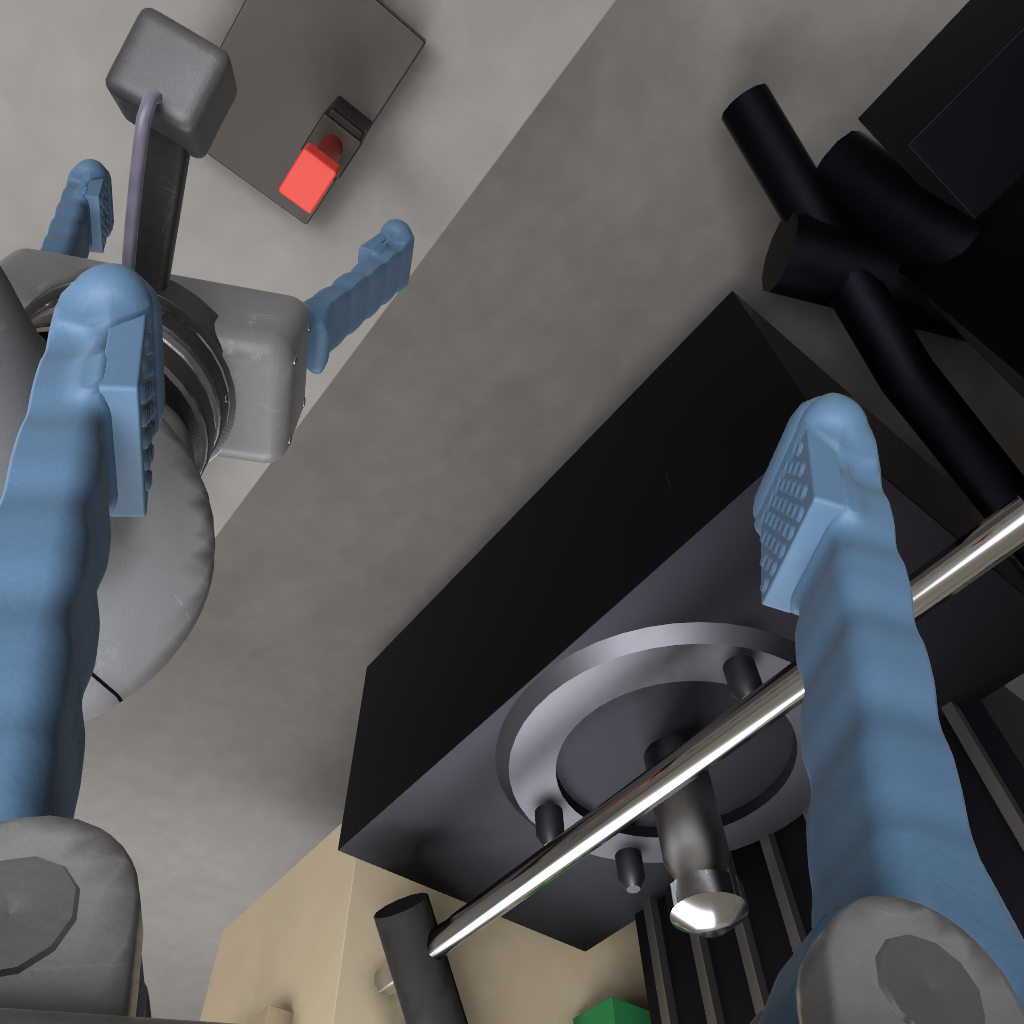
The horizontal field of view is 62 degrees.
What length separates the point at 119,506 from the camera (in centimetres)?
14.1

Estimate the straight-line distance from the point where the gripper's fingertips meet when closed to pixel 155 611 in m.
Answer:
0.085

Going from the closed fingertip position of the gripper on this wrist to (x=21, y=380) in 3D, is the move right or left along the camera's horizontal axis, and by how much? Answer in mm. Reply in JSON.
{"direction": "left", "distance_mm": 88}

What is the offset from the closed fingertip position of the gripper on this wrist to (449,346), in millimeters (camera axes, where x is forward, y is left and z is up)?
(1208, 96, 248)

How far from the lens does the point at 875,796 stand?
0.097m

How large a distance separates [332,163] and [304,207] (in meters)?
0.030

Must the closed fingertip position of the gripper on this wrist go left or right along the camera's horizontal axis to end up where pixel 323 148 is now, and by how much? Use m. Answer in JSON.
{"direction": "left", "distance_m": 0.110}

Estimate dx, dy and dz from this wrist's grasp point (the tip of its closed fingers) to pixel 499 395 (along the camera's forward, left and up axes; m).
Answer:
(1.261, 0.015, 0.175)

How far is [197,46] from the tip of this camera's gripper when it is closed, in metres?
0.125

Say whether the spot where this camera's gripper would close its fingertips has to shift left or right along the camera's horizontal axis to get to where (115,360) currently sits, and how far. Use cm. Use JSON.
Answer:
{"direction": "left", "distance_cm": 5.7}

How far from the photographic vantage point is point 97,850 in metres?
0.069

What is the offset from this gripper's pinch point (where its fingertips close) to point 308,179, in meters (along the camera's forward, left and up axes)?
(0.306, 0.110, 0.166)

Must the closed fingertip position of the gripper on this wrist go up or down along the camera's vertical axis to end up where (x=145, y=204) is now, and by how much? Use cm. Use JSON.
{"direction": "up", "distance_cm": 6.3}

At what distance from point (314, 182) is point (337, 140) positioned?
85mm

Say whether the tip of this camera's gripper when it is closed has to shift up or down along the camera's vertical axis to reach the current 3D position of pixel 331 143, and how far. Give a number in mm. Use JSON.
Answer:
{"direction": "up", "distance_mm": 210}

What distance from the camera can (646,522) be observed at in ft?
3.764

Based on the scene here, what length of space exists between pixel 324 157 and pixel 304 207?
1.18 inches

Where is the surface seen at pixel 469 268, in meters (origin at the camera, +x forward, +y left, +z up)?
(1.309, 0.066, 0.377)

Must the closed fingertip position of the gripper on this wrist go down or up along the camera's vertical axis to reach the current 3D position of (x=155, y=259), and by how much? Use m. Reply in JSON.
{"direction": "up", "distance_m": 0.050}

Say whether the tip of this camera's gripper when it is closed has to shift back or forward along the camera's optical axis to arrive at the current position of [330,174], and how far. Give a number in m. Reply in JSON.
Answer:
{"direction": "forward", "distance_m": 0.305}
